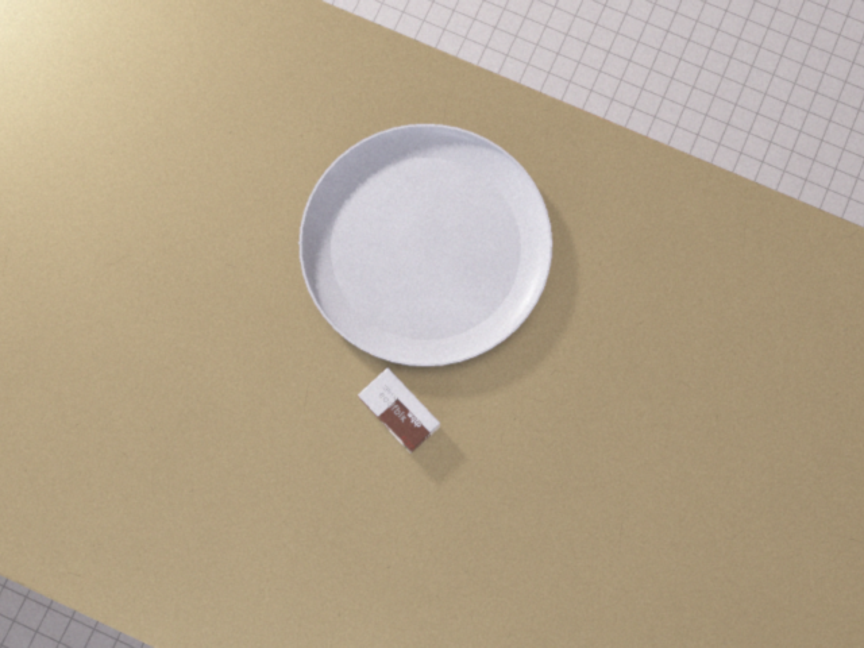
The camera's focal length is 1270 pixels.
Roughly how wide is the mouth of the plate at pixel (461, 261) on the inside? 8.1in
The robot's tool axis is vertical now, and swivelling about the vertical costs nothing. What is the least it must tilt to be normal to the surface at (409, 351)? 23 deg
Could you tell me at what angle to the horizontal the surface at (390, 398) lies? 0 deg
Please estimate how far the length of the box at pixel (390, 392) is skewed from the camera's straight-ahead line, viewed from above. 43 deg
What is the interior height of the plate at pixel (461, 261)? 0.6in
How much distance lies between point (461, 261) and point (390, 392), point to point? 5.0in
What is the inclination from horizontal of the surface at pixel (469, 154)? 20 deg
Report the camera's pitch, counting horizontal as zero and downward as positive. 76 deg
